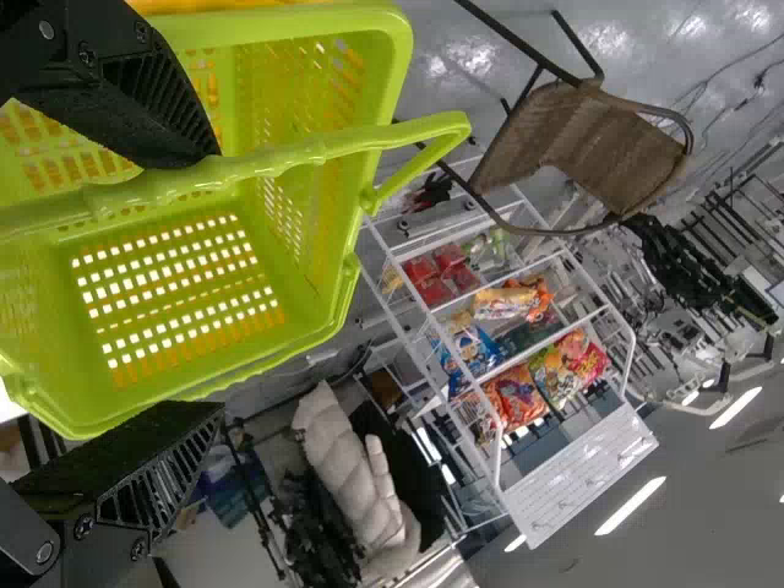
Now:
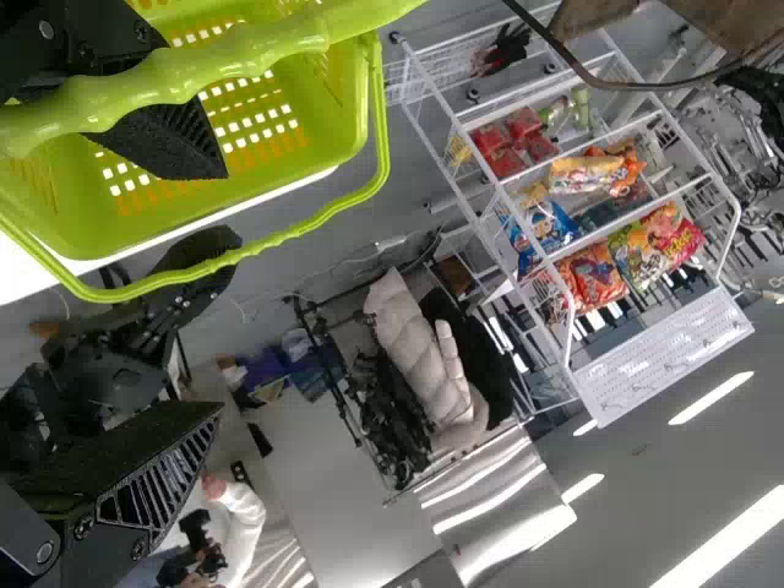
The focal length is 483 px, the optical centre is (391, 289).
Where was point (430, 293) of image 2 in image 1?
[360, 407]
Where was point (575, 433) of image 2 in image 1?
[505, 549]
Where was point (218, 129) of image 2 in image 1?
[209, 307]
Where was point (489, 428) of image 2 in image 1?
[421, 550]
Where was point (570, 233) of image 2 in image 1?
[494, 356]
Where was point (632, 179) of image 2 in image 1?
[545, 307]
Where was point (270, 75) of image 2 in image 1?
[254, 260]
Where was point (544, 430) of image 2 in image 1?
[475, 547]
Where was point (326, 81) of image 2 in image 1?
[306, 275]
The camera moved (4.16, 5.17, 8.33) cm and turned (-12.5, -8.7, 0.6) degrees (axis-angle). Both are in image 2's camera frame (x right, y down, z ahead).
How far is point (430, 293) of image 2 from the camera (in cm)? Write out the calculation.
Same point in image 1: (360, 407)
Lens distortion: small
Without the rotation = (360, 407) rotated by (12.5, 8.7, -0.6) degrees = (434, 299)
Shift in y = 299 - 293 = 6 px, too small to triangulate
Depth by eye ≈ 371.1 cm
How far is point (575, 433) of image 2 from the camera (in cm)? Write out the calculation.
Same point in image 1: (505, 549)
Lens distortion: small
Without the rotation = (505, 549) rotated by (12.5, 8.7, -0.6) degrees = (574, 433)
Shift in x = 574 - 575 = -1 px, too small to triangulate
Depth by eye ≈ 756.3 cm
